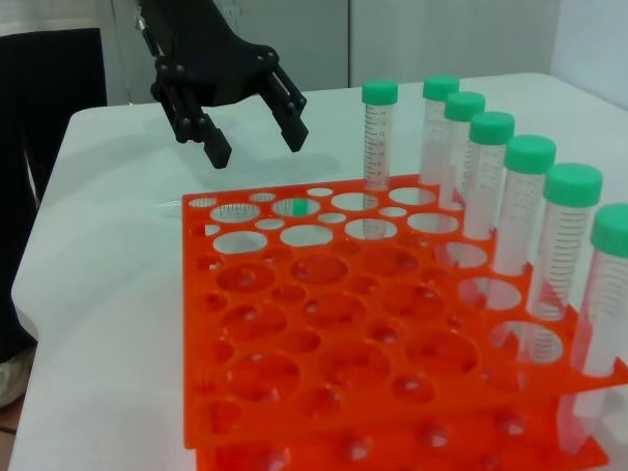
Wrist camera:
How far does the surface at <383, 142> lie from the point of view of this shot?
37.6 centimetres
Is the surface at <458, 145> nearer the camera than the surface at <312, 422>, or is it the reverse?
the surface at <312, 422>
Straight-line distance, the surface at <458, 145> to the surface at <312, 422>?
18.9 centimetres
